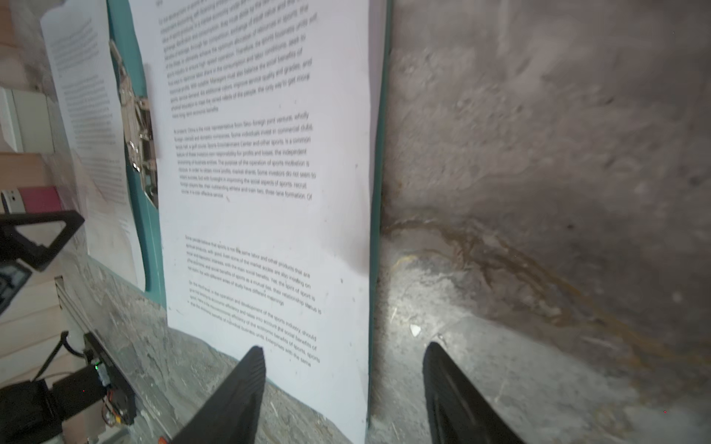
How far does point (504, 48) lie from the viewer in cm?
8.6

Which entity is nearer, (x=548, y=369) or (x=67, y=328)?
(x=548, y=369)

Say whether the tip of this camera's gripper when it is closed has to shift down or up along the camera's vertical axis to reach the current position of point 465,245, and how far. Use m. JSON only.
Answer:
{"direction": "up", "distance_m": 0.040}

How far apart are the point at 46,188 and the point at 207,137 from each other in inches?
19.98

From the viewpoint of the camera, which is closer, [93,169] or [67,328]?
[93,169]

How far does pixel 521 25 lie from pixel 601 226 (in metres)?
0.068

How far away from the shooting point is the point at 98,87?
0.267m

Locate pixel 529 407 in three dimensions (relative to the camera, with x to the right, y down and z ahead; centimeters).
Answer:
(7.9, 7.3, 10.2)

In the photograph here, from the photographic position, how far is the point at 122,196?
28.1 cm

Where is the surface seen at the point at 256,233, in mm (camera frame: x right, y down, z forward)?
(-56, 10, 168)

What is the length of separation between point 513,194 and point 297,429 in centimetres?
20.9

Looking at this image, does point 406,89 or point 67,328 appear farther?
point 67,328

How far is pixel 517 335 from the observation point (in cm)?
10.0

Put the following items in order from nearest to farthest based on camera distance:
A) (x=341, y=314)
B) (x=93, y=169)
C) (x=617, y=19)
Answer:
1. (x=617, y=19)
2. (x=341, y=314)
3. (x=93, y=169)

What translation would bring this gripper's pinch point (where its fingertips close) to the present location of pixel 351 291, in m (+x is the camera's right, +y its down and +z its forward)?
(0.008, -0.013, 0.040)

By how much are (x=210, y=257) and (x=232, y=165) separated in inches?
3.05

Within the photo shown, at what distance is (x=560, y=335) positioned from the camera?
0.303 ft

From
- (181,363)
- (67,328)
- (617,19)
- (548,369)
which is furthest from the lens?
(67,328)

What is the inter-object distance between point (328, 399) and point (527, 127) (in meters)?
0.173

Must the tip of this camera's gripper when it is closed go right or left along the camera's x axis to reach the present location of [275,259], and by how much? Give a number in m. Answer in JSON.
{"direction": "left", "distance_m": 0.040}

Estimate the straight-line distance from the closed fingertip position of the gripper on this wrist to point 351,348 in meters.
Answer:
0.051

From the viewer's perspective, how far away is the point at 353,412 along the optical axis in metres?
0.150

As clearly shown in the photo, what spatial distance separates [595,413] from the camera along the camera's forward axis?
0.091 meters

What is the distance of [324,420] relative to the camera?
16.9 centimetres

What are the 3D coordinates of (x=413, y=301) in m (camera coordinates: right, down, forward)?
(0.036, 0.038, 0.120)

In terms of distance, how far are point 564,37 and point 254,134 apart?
0.145 meters

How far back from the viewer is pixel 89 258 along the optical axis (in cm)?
40.7
